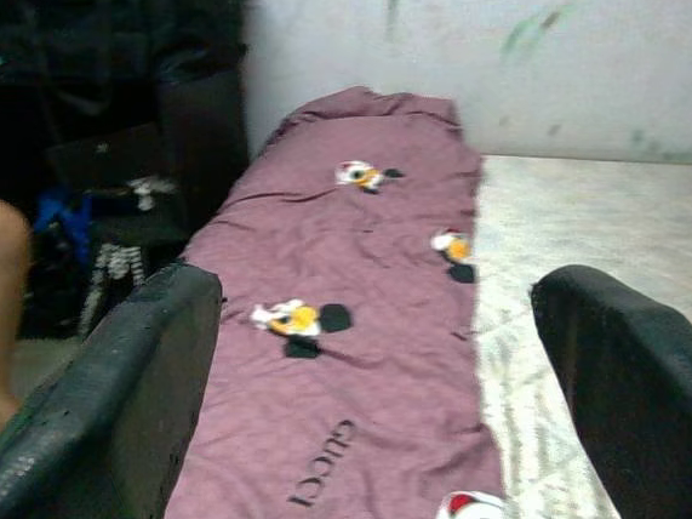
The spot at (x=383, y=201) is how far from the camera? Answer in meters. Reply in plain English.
The distance between the lens and the spot at (x=383, y=201) is 0.921 meters.
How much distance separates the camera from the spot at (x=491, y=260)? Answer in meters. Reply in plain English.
The camera is separated from the spot at (x=491, y=260) by 0.811 meters.
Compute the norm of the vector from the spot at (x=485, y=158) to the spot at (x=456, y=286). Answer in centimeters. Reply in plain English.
A string stretched from the spot at (x=485, y=158) to the spot at (x=456, y=286) would measure 56.7 centimeters.
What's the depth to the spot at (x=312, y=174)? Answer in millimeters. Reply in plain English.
The estimated depth of the spot at (x=312, y=174) from the camera is 1004 millimeters.
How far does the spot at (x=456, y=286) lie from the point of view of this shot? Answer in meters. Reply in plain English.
Looking through the camera, the spot at (x=456, y=286) is about 0.725 meters away.
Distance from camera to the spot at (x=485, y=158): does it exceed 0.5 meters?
yes
